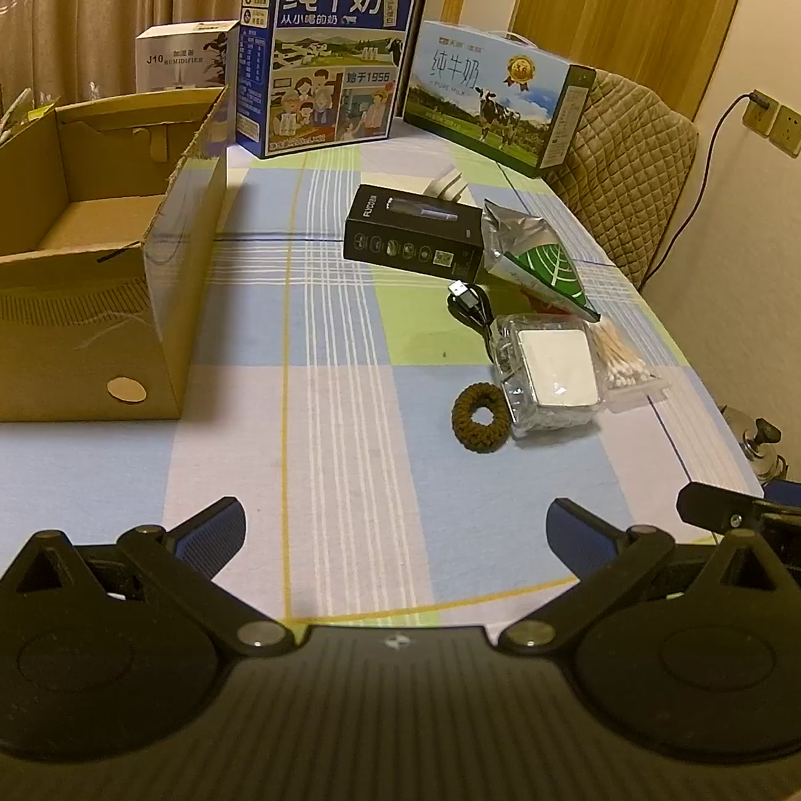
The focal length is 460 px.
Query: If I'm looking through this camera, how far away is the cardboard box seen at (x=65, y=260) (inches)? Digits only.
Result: 6.6
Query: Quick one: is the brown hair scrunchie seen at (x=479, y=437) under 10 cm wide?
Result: yes
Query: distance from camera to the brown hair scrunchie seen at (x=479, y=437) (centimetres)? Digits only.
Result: 28.9
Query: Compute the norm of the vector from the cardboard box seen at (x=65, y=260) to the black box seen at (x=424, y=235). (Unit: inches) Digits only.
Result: 11.7
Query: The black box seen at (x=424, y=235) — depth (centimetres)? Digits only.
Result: 39.3
